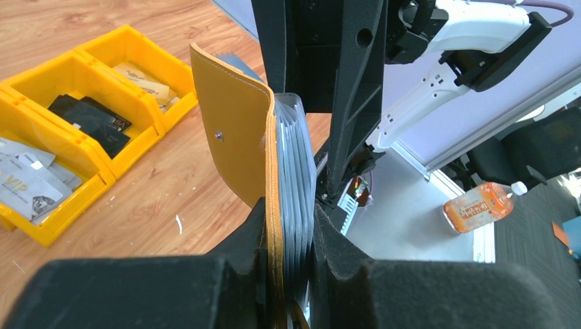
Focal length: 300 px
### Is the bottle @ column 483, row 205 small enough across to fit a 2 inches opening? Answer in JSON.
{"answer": false}

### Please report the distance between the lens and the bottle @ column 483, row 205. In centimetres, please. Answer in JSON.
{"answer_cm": 75.3}

